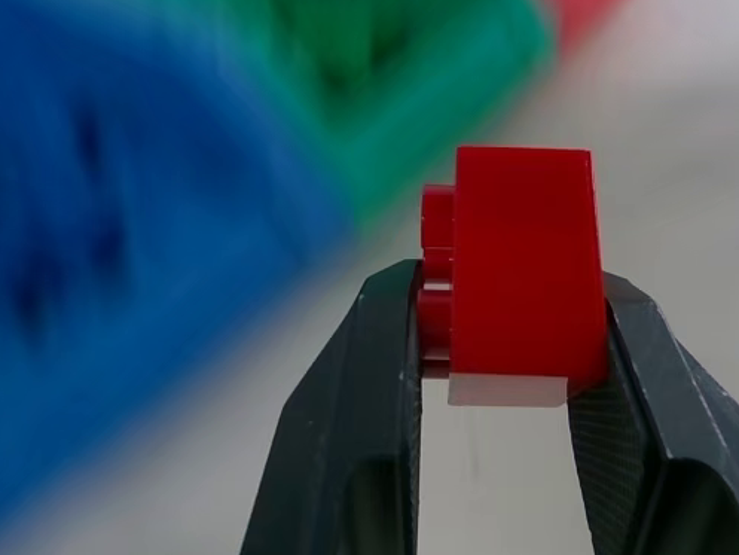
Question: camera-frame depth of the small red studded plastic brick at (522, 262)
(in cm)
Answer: 7.6 centimetres, roughly.

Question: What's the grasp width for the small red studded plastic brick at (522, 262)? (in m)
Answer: I'd put it at 0.026 metres.

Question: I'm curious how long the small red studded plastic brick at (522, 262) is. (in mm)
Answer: Maybe 36 millimetres.

